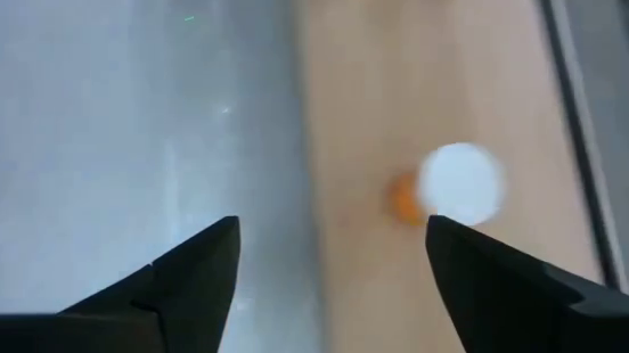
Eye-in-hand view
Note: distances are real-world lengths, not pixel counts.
Input: Quick check: how far is the spot at column 47, row 173 from the spot at column 201, row 329?
Output: 28.4 centimetres.
Input: If you measured from the camera, would the spot at column 201, row 329 or the spot at column 173, row 241 be closer?
Output: The spot at column 201, row 329.
Input: Let me know the depth of the spot at column 576, row 123.
Output: 32.0 centimetres.
Input: Could you estimate how far the spot at column 46, row 7 is from the camera?
Output: 30.7 centimetres.
Input: Let me know the depth of the spot at column 133, row 185.
Output: 29.0 centimetres.
Input: How far does the spot at column 173, row 241 sit from the spot at column 133, row 185?
Output: 5.6 centimetres.
Input: Find the depth of the spot at column 47, row 173.
Output: 28.5 centimetres.
